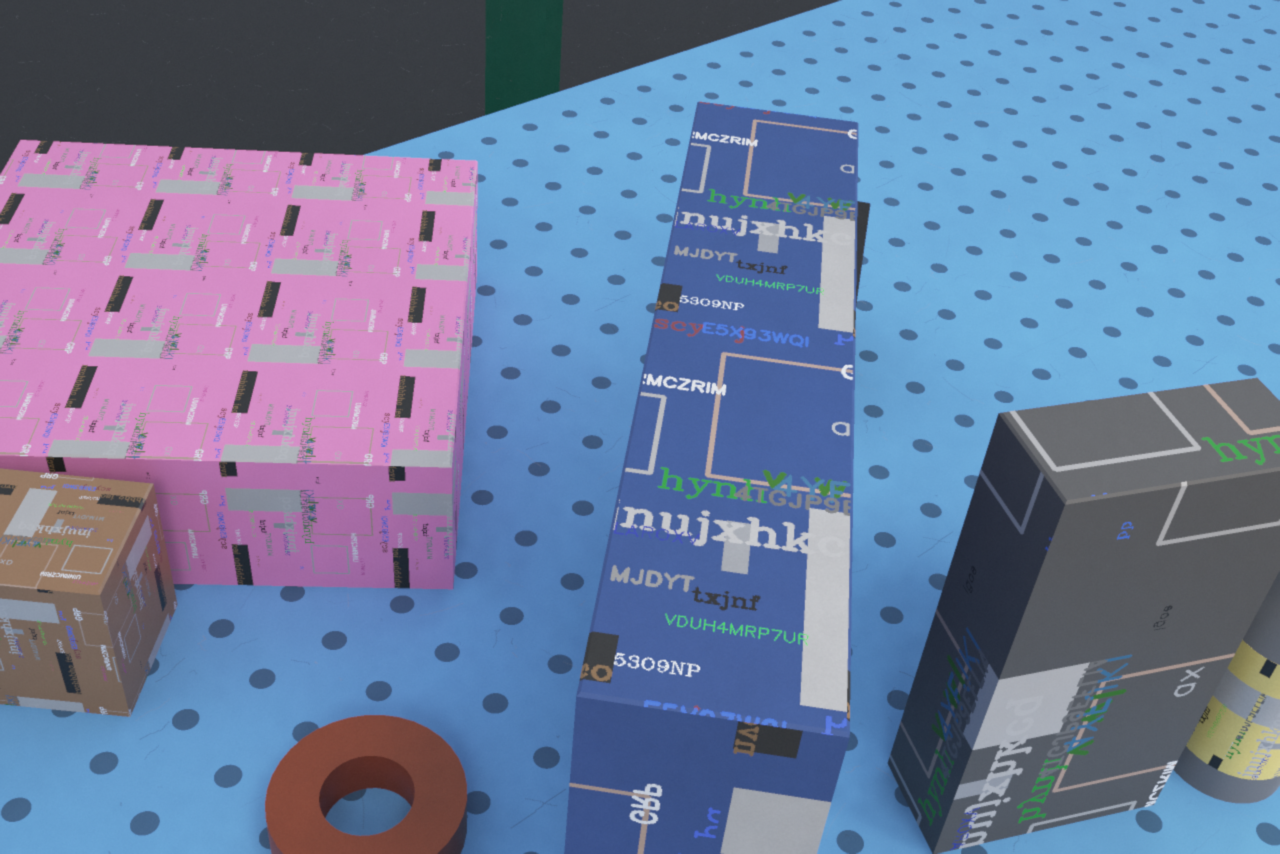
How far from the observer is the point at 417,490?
1.771 feet

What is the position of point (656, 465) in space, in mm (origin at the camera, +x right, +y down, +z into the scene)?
(4, 9, 345)

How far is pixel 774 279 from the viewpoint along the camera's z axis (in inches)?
16.16

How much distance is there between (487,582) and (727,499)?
26.3 centimetres

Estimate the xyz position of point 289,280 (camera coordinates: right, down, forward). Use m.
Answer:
(-0.153, -0.064, 0.615)

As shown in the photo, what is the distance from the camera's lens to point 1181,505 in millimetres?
403

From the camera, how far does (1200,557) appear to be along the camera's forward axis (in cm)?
42.4

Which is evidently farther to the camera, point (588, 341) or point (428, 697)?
point (588, 341)

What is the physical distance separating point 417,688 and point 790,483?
24.5cm

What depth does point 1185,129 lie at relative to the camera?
3.089 ft

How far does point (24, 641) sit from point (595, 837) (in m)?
0.267

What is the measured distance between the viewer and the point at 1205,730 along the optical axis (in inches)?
20.29

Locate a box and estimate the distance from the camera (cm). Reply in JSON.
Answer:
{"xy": [1090, 608], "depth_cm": 42.5}

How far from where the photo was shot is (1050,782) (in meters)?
0.488

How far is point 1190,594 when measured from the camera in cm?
43.5

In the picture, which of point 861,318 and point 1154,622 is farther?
point 861,318

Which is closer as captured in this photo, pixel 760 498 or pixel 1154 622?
pixel 760 498

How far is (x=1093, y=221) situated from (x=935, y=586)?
13.37 inches
